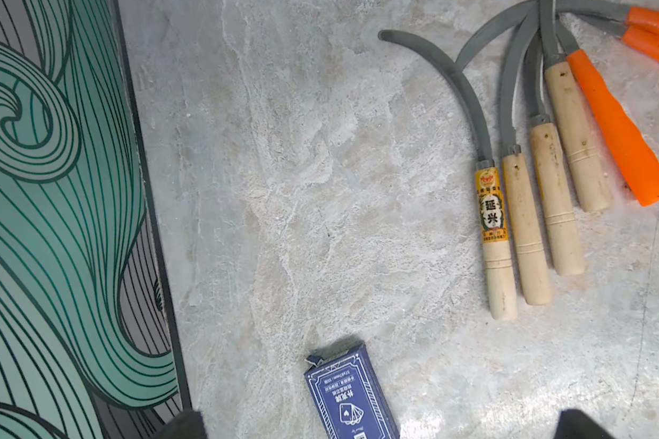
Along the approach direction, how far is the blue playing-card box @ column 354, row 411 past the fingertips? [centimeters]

About 15.9 cm along the axis.

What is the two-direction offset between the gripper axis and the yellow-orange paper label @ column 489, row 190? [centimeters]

Go 10.0 cm right and 3.6 cm down.

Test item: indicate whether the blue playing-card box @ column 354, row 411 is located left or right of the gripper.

From what I can see, left.

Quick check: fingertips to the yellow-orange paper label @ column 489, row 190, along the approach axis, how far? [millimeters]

It's 238 mm.

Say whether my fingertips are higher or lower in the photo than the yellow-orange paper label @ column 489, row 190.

In the photo, the fingertips appear lower than the yellow-orange paper label @ column 489, row 190.

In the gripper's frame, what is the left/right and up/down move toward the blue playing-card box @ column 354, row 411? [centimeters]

It's 2.2 cm left and 21.0 cm down.

